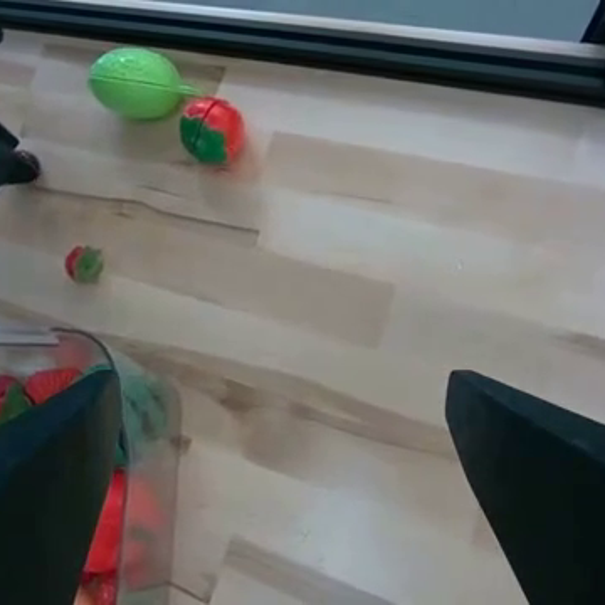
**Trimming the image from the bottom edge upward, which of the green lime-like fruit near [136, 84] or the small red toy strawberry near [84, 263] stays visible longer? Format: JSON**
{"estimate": "the green lime-like fruit"}

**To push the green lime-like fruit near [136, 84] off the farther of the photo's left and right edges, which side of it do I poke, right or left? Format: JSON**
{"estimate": "left"}

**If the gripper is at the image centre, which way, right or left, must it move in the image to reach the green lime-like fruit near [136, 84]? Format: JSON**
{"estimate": "left"}

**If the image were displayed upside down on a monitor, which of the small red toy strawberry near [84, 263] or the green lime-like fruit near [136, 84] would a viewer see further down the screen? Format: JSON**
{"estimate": "the green lime-like fruit"}

